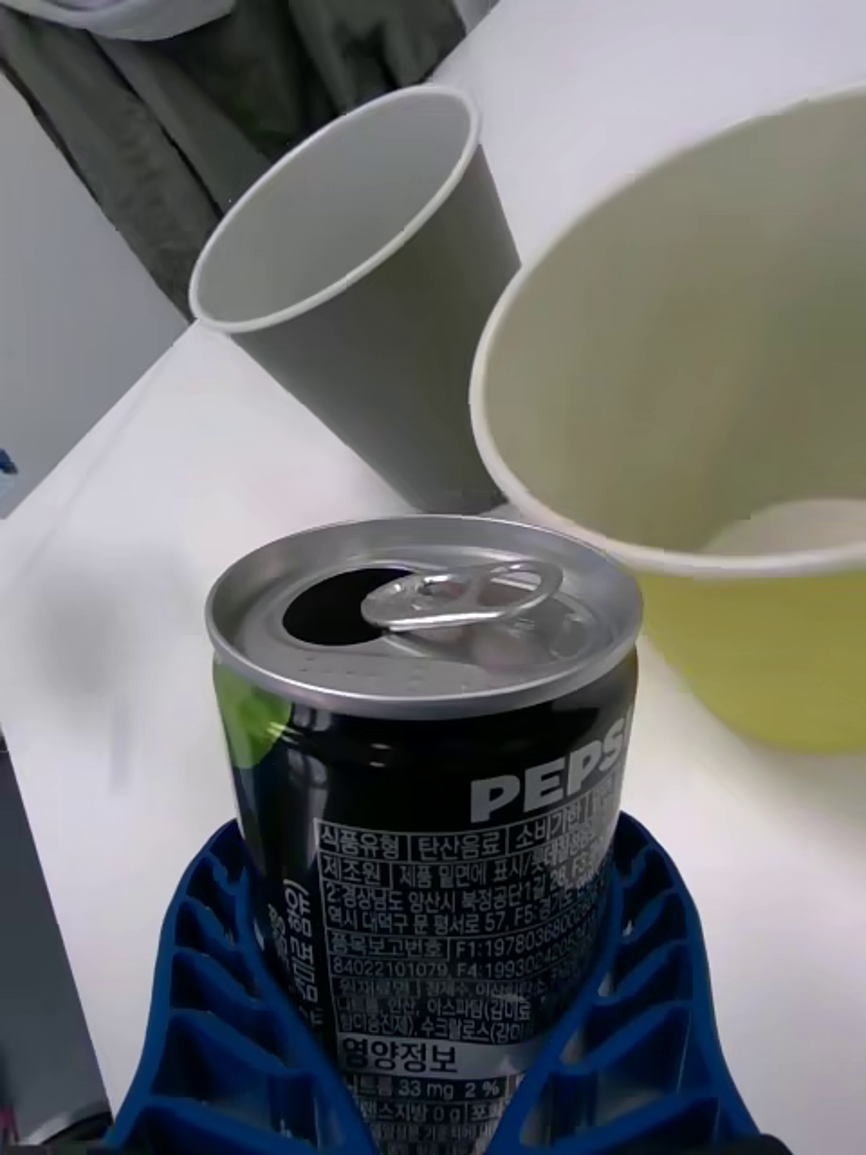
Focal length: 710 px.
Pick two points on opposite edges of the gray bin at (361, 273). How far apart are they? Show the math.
Physical size: about 16.2 cm
Edge pixels: (315, 413), (499, 203)
Size in pixels = sqrt((499 - 315)^2 + (413 - 203)^2) = 279 px
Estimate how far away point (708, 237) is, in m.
0.296
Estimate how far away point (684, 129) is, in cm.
68.1
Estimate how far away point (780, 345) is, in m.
0.330
